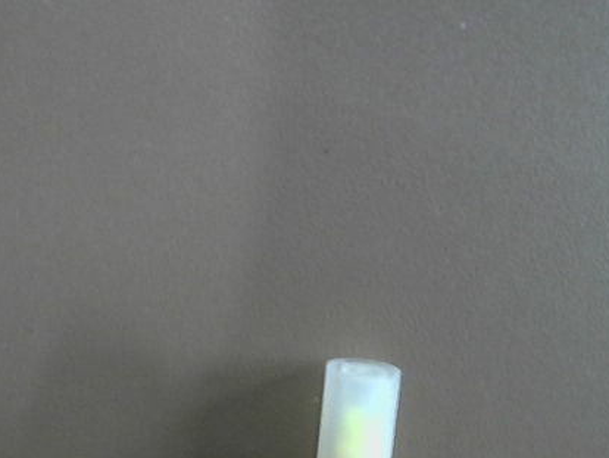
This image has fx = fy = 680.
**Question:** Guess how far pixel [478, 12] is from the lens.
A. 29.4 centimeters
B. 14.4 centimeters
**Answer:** B. 14.4 centimeters

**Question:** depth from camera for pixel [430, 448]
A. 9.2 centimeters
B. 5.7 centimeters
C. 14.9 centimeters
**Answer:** C. 14.9 centimeters

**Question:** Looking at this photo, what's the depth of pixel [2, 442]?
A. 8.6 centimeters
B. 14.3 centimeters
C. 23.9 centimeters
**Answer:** B. 14.3 centimeters

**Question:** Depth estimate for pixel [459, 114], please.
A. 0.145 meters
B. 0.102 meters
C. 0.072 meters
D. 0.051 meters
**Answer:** A. 0.145 meters

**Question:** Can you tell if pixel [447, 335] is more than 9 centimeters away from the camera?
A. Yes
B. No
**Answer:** A. Yes

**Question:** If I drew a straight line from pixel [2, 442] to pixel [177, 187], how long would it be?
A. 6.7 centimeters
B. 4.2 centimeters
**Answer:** A. 6.7 centimeters

